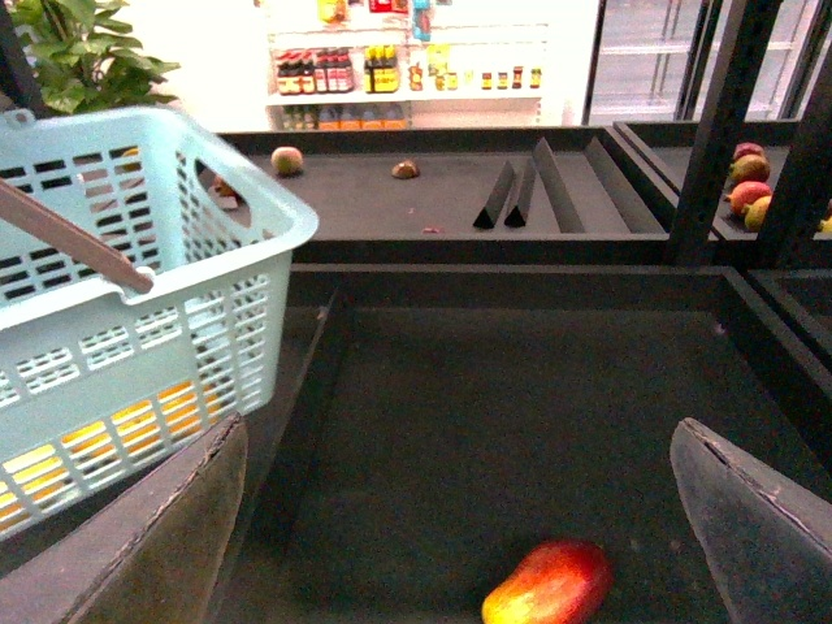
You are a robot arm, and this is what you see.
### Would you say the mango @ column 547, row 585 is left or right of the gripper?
right

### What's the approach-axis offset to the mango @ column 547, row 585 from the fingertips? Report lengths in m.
0.177 metres

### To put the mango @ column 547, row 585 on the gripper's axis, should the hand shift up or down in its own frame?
down

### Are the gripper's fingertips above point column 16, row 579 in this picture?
yes

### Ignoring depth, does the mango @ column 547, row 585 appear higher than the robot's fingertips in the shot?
no

